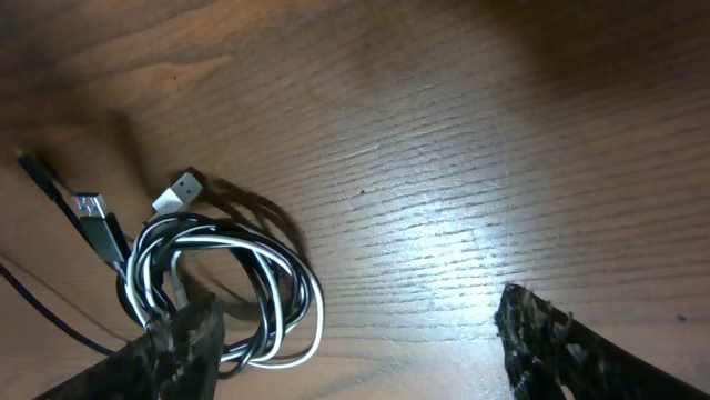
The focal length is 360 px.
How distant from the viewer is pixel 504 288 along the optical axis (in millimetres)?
166

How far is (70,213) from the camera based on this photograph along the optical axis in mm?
234

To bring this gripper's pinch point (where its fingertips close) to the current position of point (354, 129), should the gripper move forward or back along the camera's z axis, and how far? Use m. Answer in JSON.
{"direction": "forward", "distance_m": 0.061}

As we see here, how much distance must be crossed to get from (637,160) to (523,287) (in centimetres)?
6.8

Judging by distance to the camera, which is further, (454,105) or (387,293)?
(387,293)

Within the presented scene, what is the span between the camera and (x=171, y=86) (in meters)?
0.17

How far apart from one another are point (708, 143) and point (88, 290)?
363mm

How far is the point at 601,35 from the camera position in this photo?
0.12 m

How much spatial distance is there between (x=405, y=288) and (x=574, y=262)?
7.6 centimetres

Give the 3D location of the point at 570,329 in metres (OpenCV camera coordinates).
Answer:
(0.043, 0.026, 0.071)

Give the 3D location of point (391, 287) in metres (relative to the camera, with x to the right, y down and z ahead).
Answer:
(0.020, 0.046, 0.185)

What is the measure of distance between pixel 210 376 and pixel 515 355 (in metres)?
0.07

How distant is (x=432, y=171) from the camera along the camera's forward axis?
15.4cm

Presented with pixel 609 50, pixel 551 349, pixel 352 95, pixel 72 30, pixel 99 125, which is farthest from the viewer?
pixel 99 125

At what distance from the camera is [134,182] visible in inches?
8.17

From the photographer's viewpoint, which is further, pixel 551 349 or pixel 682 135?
pixel 682 135

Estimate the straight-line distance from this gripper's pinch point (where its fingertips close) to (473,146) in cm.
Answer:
8.9

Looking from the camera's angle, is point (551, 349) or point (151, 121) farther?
point (151, 121)

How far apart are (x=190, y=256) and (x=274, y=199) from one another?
78mm

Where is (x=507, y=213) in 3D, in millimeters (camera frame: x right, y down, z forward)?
(66, 7, 151)

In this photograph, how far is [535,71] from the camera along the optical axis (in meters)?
0.13

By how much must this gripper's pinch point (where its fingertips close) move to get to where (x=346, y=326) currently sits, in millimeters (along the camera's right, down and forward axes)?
(-3, 38, 111)

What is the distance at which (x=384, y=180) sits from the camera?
16.2cm

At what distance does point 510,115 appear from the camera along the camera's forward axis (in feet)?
0.45

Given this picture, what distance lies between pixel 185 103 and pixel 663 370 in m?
0.25

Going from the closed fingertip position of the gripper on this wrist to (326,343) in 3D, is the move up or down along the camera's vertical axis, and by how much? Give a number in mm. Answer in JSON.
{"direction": "down", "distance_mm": 53}

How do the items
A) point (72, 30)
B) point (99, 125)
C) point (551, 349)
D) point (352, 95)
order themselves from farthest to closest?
point (99, 125) > point (72, 30) > point (352, 95) > point (551, 349)
